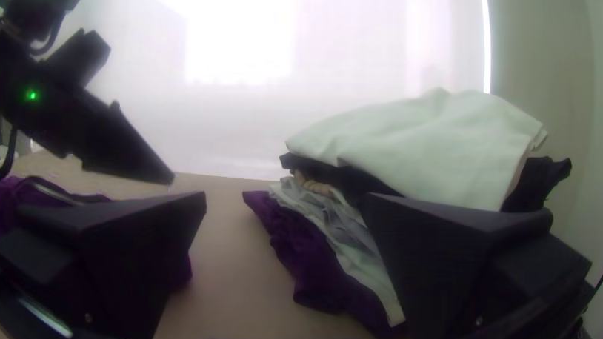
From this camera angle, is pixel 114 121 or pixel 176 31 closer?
pixel 114 121

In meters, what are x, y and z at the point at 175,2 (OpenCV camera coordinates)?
(-0.363, -0.474, 0.553)

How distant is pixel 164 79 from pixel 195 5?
23.6cm

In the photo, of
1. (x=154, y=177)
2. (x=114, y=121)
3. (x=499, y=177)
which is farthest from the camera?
(x=154, y=177)

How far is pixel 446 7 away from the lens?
1.838 feet

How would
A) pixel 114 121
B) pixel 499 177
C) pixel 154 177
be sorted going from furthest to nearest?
pixel 154 177, pixel 114 121, pixel 499 177

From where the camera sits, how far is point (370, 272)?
210 mm

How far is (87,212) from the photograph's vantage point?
0.05 m

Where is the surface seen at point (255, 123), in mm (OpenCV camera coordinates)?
(-121, -120, 664)

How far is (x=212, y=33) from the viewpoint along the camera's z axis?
588 mm

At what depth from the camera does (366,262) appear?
221mm

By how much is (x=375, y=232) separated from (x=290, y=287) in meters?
0.20

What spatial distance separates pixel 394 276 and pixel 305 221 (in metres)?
0.22

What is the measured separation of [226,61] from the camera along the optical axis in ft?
2.01

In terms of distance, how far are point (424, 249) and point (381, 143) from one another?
139mm

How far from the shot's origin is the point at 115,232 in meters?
0.05

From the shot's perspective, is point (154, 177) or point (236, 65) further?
point (236, 65)

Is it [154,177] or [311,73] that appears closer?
[154,177]

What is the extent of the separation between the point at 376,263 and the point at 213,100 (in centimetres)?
59.4

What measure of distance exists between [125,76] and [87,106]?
66.9 centimetres

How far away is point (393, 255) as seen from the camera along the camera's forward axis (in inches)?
3.43

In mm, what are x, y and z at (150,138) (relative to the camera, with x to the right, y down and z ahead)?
(-461, -84, 675)

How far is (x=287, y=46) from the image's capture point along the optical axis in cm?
60.4
